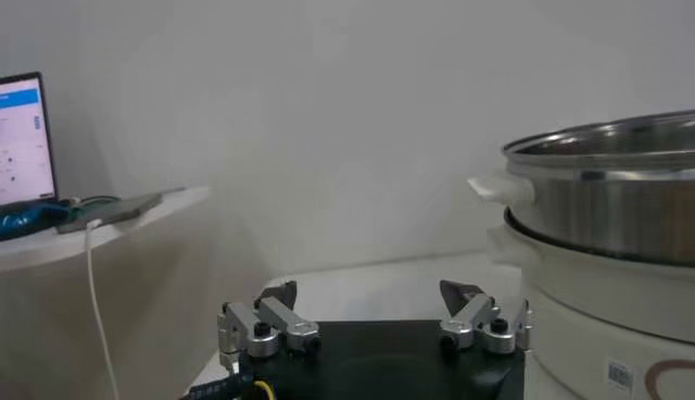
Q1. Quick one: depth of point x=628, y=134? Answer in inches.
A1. Around 16.8 in.

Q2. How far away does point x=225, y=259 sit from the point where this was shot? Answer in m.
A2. Around 0.761 m.

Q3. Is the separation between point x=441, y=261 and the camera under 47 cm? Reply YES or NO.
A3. NO.

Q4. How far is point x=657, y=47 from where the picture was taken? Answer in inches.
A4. Around 22.8 in.

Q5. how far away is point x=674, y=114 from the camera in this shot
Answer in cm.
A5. Around 40.9 cm.

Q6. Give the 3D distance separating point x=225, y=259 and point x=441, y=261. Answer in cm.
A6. Around 44.5 cm.

